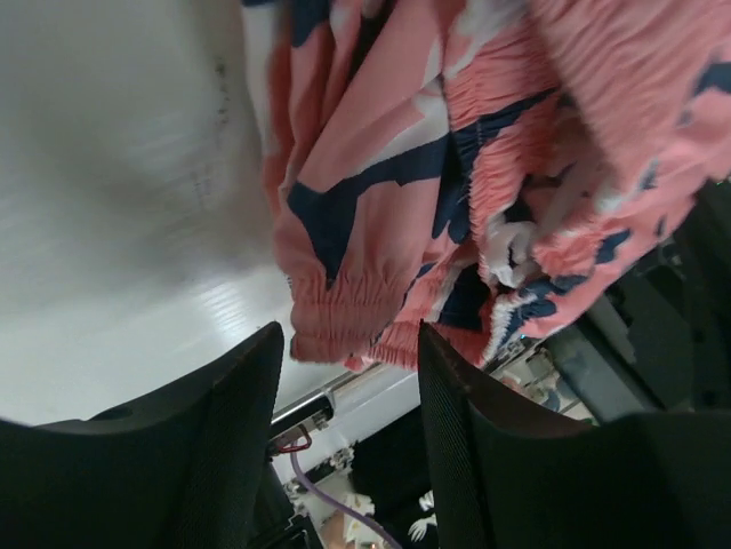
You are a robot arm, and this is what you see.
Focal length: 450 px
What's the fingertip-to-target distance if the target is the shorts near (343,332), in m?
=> 0.015 m
